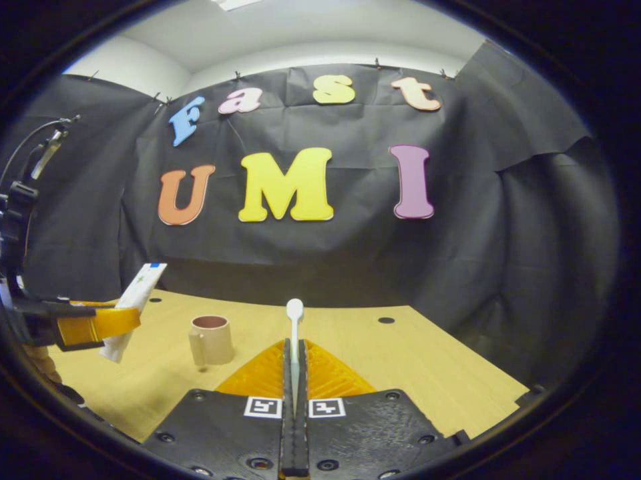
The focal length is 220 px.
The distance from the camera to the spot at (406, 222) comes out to 27.6 inches.
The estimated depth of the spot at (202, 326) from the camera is 13.4 inches.
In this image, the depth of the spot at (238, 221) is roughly 30.8 inches.
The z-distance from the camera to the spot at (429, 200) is 26.7 inches.
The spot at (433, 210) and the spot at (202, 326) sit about 30.8 inches from each other.
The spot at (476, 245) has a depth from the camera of 25.3 inches.
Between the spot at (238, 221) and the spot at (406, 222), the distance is 24.5 inches.
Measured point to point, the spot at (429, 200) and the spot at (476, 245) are 10.6 inches apart.
